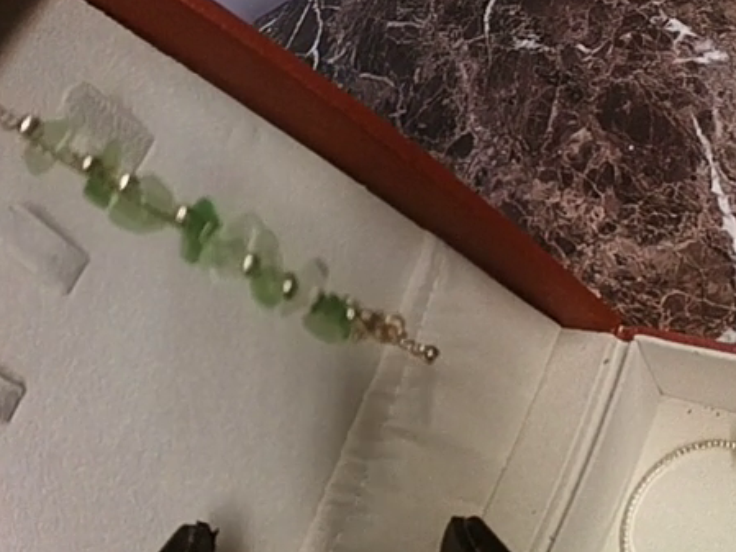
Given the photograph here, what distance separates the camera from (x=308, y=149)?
0.11m

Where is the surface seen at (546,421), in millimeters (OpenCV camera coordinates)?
(49, 40, 146)

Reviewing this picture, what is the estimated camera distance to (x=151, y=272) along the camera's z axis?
0.318 ft

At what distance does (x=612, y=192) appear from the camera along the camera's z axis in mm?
229

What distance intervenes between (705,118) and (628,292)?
0.291 ft

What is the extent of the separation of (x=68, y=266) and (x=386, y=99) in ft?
0.98

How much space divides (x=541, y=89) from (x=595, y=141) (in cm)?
5.1

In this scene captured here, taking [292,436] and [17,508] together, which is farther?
[292,436]

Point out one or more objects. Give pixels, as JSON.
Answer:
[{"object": "green-bead chain", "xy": [200, 228]}]

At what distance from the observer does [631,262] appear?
0.688 ft

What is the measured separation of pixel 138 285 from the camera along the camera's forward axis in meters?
0.10

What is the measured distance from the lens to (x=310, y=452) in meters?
0.12

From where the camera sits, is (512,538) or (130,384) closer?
(130,384)

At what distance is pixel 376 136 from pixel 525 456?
0.10 metres

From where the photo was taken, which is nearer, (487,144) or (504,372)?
(504,372)

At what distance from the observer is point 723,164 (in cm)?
20.0

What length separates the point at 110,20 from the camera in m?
0.09

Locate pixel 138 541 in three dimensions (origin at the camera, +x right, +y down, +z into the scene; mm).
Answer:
(-43, 52, 95)
